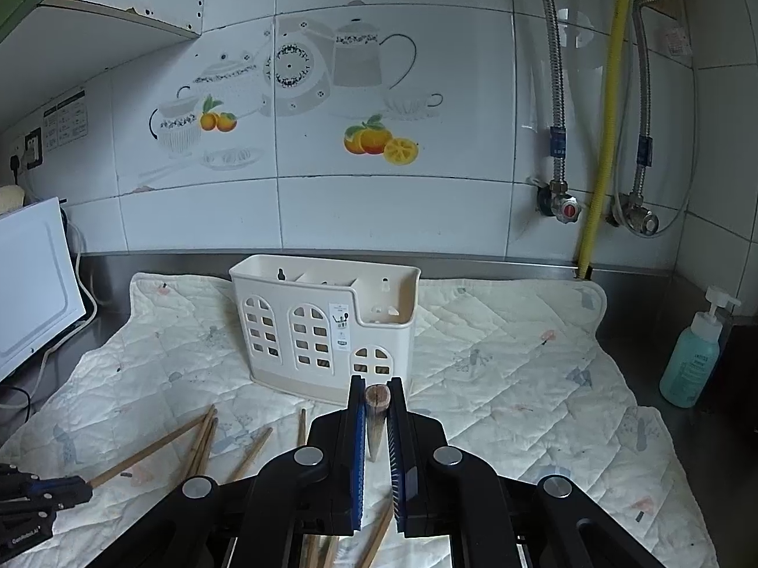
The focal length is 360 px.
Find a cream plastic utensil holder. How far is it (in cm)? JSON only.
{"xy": [318, 323], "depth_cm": 34.3}
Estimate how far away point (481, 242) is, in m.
0.489
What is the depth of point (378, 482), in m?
0.285
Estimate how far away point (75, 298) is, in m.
0.516
